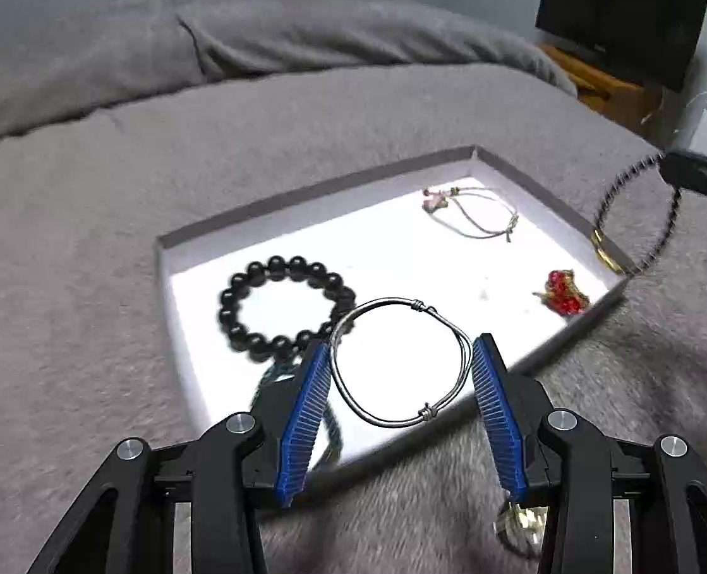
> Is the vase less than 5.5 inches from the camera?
Vase not found
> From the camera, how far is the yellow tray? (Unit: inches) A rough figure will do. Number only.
Yellow tray not visible
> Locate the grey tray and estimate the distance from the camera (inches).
(314, 198), 12 inches
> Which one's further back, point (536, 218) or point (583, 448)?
point (536, 218)
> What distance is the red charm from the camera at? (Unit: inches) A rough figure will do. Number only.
10
